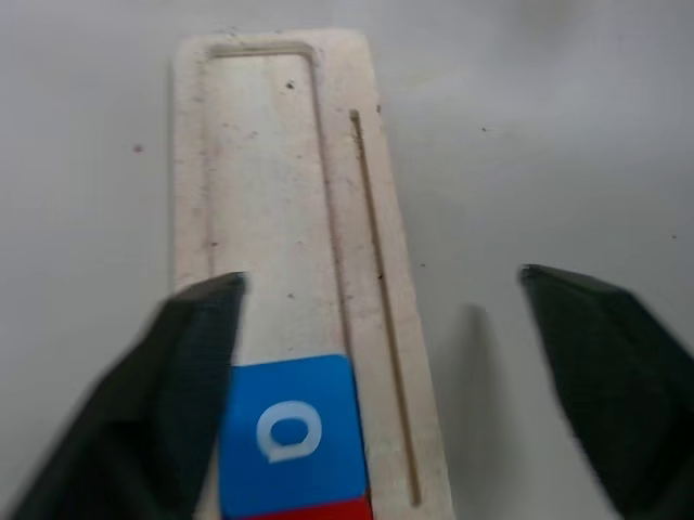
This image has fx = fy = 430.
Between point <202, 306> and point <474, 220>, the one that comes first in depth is point <202, 306>.
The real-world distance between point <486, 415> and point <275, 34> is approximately 13cm.
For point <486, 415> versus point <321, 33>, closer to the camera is point <486, 415>.
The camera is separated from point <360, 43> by 14cm.
